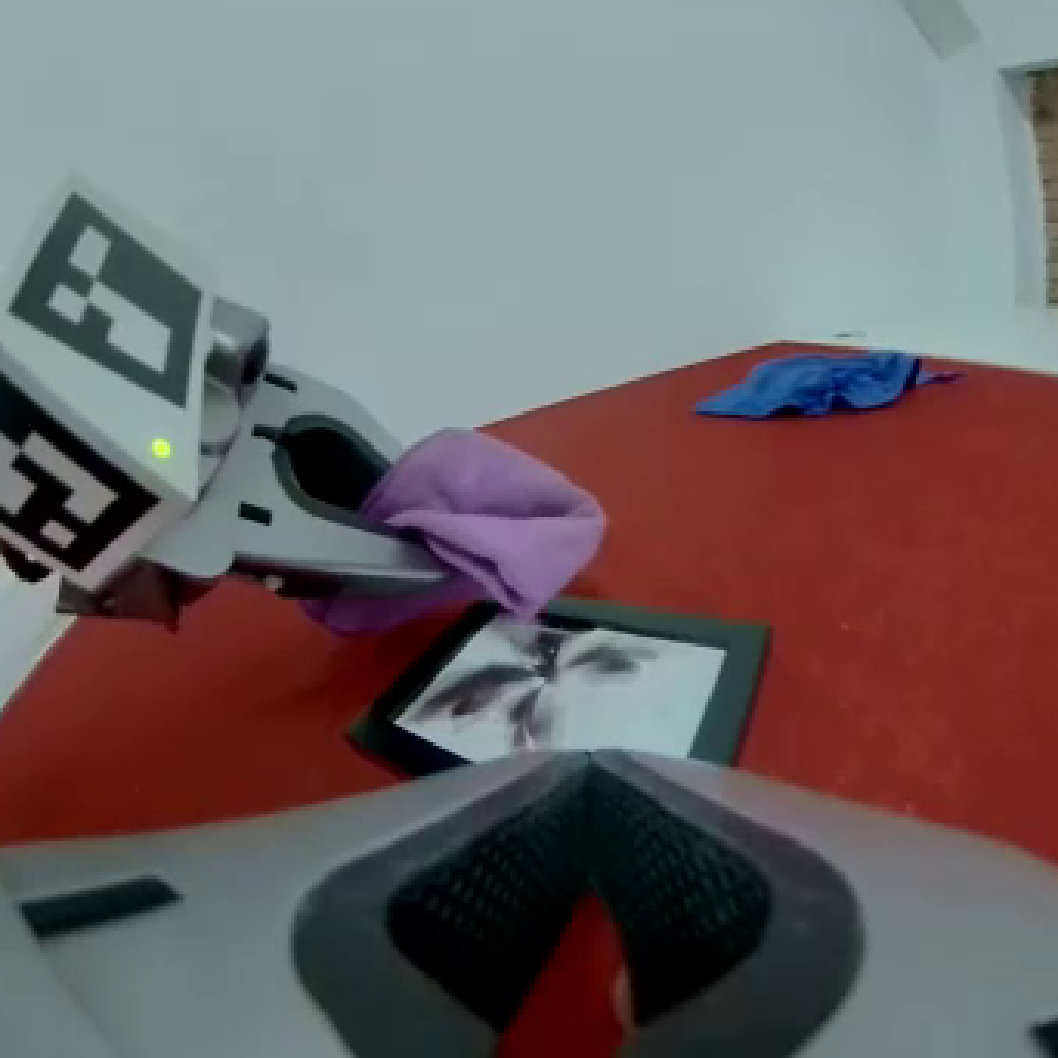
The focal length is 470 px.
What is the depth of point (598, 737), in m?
0.162
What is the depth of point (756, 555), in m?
0.259
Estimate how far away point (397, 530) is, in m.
0.190
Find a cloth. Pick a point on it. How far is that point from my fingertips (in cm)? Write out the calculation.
Where the fingertips would meet: pixel (551, 739), depth ≈ 10.7 cm
Cloth: pixel (493, 511), depth ≈ 20.3 cm
Ahead = object depth - fingertip depth = 20.3 - 10.7 = 9.6 cm
Right of the fingertips ≈ -3.1 cm
Down from the fingertips ≈ -5.6 cm
Distance = sqrt(ahead^2 + right^2 + down^2) = sqrt(9.6^2 + (-3.1)^2 + (-5.6)^2) = 11.5 cm
